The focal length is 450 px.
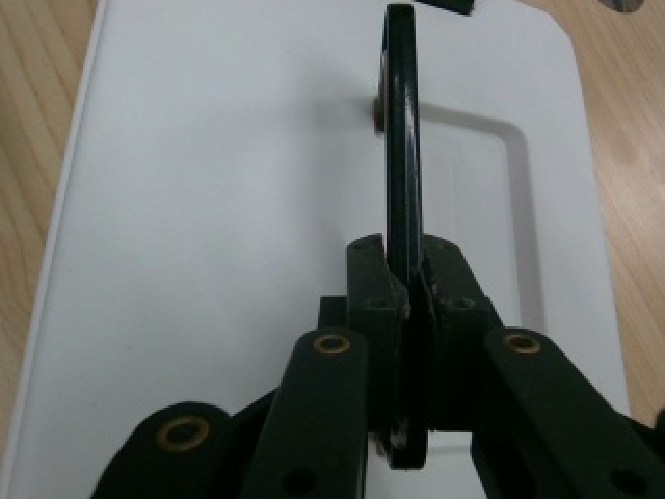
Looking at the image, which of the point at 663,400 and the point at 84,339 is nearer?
the point at 84,339

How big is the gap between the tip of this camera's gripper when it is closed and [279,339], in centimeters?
6.6

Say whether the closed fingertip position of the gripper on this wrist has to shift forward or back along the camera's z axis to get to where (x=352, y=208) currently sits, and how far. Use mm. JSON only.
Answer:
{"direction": "forward", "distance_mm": 69}

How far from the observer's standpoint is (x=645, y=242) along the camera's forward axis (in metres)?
0.217

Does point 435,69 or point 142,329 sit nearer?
point 142,329

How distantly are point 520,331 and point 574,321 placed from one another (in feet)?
0.458

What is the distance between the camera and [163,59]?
0.177m

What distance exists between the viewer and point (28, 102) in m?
0.166

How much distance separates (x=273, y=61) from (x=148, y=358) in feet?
0.409

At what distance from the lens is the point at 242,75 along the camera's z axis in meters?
0.183

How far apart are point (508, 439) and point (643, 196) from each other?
217 mm

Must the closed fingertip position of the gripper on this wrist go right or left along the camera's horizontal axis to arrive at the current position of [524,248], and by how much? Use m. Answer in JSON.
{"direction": "right", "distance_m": 0.070}

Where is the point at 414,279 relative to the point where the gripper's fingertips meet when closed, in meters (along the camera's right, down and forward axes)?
(0.001, 0.000, -0.019)

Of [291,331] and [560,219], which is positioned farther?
[560,219]

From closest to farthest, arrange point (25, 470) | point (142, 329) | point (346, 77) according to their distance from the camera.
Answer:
point (25, 470) → point (142, 329) → point (346, 77)

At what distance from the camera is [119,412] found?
0.428 feet

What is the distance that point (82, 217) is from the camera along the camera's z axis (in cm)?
14.9

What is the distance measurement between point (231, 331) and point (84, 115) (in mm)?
92

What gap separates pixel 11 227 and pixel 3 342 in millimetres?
37

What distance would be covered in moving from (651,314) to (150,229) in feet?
0.738

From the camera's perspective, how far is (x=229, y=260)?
164 mm

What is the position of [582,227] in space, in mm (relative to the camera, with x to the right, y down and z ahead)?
(118, -10, 204)

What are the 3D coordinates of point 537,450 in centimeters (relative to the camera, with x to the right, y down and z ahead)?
(2.5, 2.4, 5.3)

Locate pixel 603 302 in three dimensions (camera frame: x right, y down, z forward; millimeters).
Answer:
(123, 24, 196)

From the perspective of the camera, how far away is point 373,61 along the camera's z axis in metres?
0.199

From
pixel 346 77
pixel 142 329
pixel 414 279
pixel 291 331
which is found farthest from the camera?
pixel 346 77

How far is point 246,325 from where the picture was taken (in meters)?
0.158
